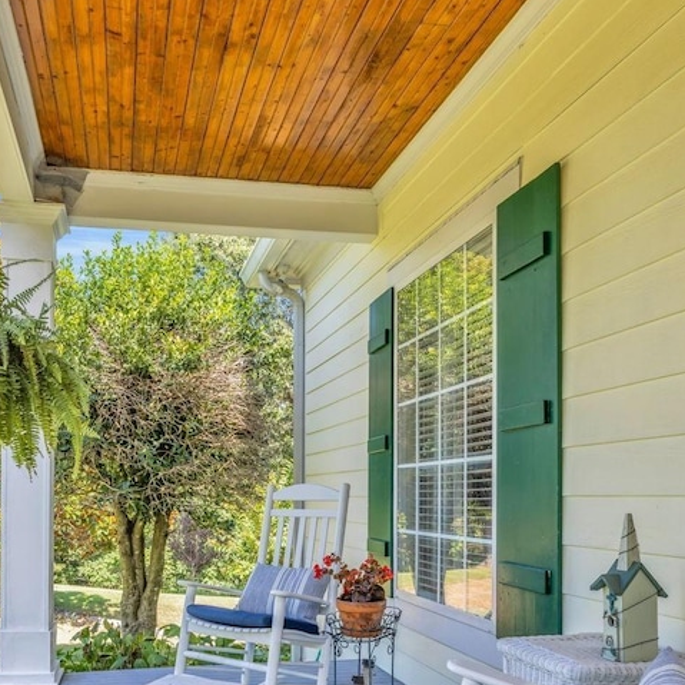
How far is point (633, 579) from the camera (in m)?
2.188
